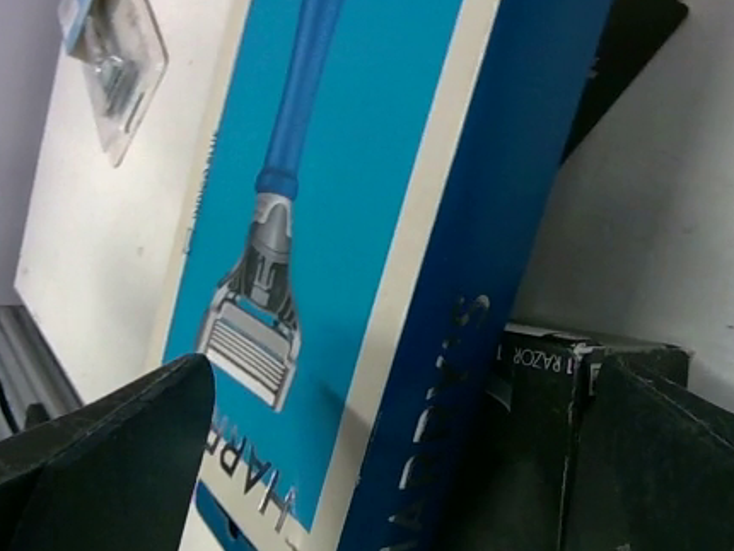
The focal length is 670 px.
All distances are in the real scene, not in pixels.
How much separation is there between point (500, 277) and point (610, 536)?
0.200 ft

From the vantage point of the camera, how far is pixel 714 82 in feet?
0.587

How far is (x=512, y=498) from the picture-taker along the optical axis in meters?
0.149

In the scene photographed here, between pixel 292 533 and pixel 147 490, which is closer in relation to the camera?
pixel 147 490

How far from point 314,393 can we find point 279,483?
2.6cm

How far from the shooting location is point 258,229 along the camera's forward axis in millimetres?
182

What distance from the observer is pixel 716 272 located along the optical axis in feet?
0.573

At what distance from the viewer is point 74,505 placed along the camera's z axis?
0.092 m

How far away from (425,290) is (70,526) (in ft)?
0.246

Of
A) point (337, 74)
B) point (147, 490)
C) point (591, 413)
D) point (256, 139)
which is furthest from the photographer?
point (256, 139)

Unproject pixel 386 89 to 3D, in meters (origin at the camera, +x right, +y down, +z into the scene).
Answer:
(0.004, -0.041, 0.148)

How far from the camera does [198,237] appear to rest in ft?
0.681

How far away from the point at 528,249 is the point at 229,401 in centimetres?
9.1

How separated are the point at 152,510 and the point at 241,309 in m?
0.074

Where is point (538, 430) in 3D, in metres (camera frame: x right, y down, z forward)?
(0.037, 0.034, 0.145)

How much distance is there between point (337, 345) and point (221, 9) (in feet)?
1.051

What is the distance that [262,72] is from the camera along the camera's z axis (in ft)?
0.618

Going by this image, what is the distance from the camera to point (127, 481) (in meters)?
0.108

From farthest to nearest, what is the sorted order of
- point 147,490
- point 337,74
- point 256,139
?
point 256,139 > point 337,74 > point 147,490

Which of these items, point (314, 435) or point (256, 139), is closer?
point (314, 435)

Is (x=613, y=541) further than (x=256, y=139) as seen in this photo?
No

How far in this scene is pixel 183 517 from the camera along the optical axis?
134mm

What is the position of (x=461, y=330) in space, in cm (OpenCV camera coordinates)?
(2.1, 1.2, 14.5)
